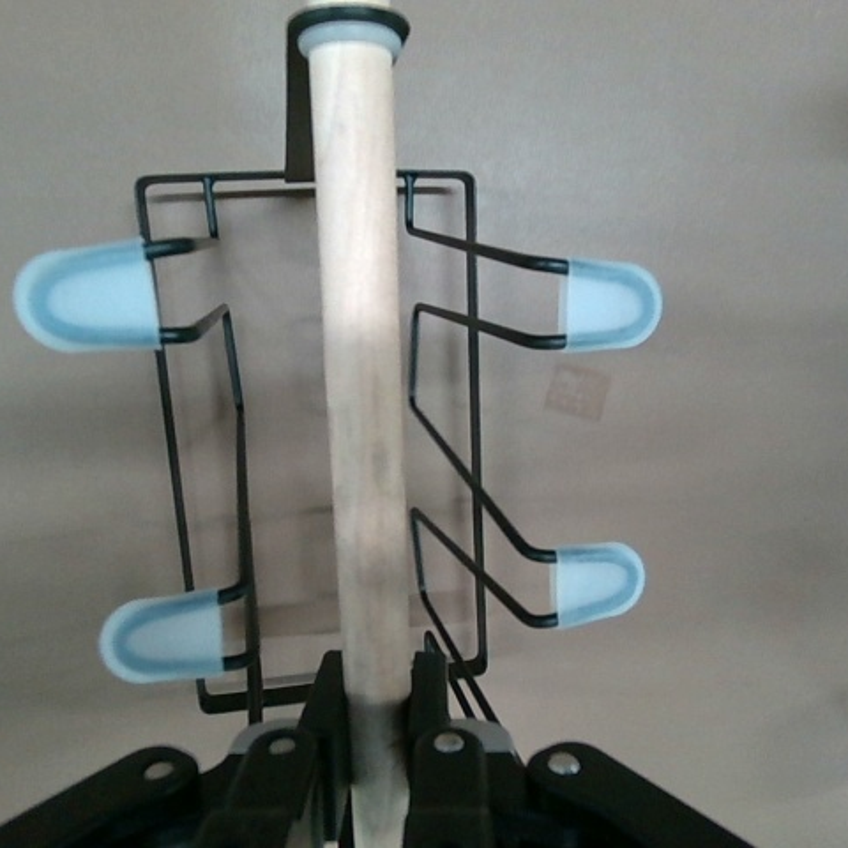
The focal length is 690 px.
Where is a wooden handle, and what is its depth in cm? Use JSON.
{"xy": [348, 71], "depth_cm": 11.3}
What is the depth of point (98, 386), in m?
0.30
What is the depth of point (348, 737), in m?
0.14
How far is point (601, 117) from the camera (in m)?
0.31
